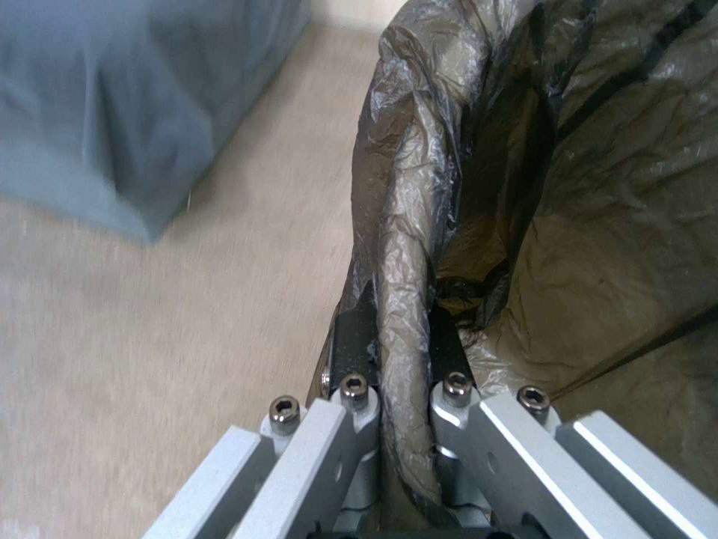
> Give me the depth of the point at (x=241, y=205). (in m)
about 0.726 m
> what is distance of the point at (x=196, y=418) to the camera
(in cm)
about 51.1 cm
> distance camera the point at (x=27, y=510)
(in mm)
about 438 mm
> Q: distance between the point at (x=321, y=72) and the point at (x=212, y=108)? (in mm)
about 421 mm
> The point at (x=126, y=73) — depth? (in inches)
about 18.4 in
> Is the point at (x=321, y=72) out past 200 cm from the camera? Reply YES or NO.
NO
